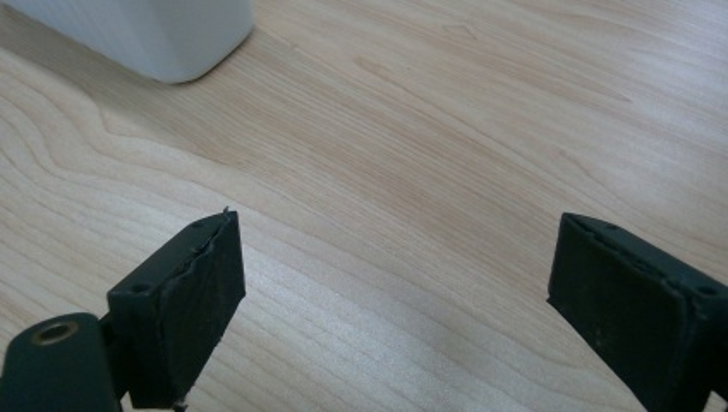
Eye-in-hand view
Operator: How far off is the container at 146,33 from whoever took this picture? Report lengths in inches. Just the number.
Robot: 6.2
Operator: farther from camera: the spot at 498,33 than the spot at 658,304? Reply YES or NO.
Robot: YES
Operator: What's the distance from my viewpoint to the spot at 450,167? Report lengths in inches. Just the number.
Robot: 6.9
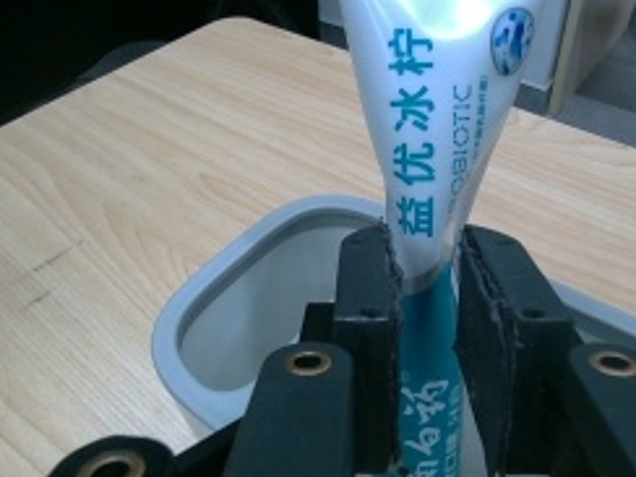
Operator: How far off is the grey holder at 230,316 from whoever took this picture? Report lengths in inches. Just the number.
Robot: 6.4
Operator: farther from camera: the spot at 222,9 than the spot at 384,48? Reply YES or NO.
Robot: YES
Operator: What's the distance from my viewpoint to the silver toothpaste tube at 439,108? Report lengths in inches. Just the number.
Robot: 3.3
